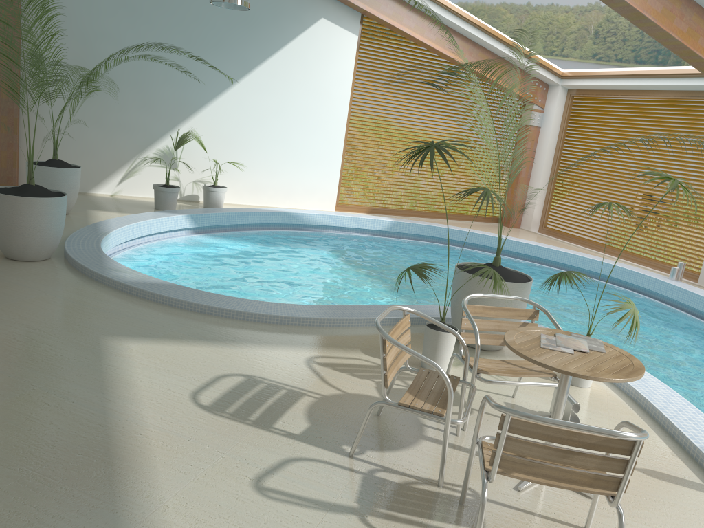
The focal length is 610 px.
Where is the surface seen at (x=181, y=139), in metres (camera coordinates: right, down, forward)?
(-2.70, -1.97, 9.66)

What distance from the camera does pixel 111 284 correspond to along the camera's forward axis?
5.42 m

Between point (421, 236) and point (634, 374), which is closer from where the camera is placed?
point (634, 374)

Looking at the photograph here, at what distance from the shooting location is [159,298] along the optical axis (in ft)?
17.0

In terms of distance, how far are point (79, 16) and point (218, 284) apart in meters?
5.34

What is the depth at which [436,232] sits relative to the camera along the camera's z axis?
1144 centimetres

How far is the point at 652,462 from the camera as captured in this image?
143 inches

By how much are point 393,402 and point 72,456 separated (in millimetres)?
1563

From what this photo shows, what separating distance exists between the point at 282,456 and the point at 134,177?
8155 millimetres

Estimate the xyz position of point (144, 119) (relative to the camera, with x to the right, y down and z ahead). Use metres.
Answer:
(-3.41, -2.38, 10.02)

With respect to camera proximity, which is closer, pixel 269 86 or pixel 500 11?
pixel 269 86

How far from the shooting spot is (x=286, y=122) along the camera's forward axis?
36.0 feet

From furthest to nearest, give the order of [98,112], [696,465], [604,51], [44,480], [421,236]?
[604,51] > [421,236] > [98,112] > [696,465] > [44,480]

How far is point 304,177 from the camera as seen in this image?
11400 mm

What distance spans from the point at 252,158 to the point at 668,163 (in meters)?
7.30

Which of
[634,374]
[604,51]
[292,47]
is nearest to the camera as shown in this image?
[634,374]

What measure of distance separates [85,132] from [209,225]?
2548 mm

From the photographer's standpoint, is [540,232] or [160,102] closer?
[160,102]

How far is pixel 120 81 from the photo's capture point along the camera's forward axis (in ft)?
31.9

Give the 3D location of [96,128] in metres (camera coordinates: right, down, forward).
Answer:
(-4.09, -2.16, 9.77)

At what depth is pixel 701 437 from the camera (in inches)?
152

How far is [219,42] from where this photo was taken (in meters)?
10.2

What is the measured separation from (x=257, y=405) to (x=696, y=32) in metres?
6.99
